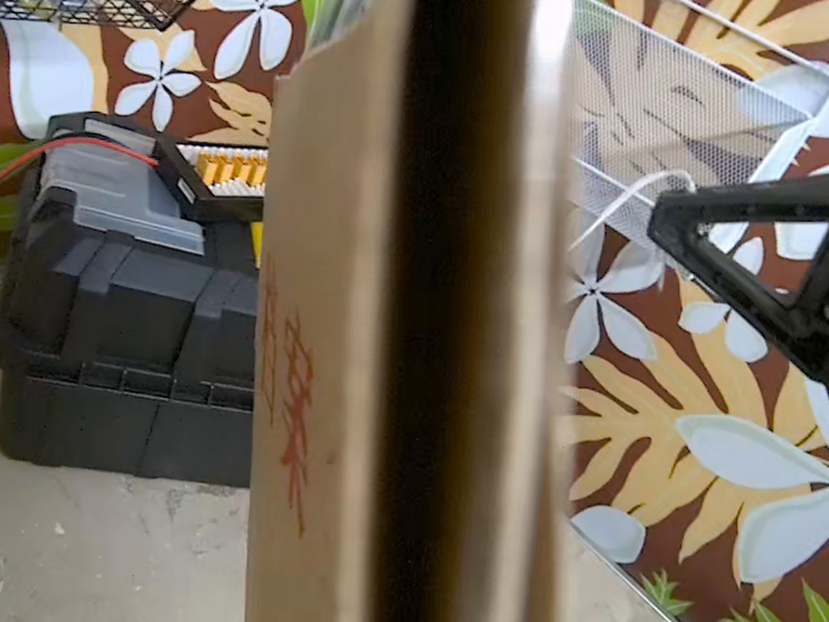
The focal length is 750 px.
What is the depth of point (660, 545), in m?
0.78
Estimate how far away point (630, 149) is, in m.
0.69
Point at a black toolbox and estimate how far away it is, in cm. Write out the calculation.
Position in the image: (126, 301)
Edges: (113, 470), (145, 163)
Size in the image = sqrt((145 - 113)**2 + (470 - 163)**2) = 309 px
Real size ~ 20.5 cm
Distance = focal length * real size / size in the image = 750 * 20.5 / 309 = 49.8 cm
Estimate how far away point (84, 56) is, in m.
0.63
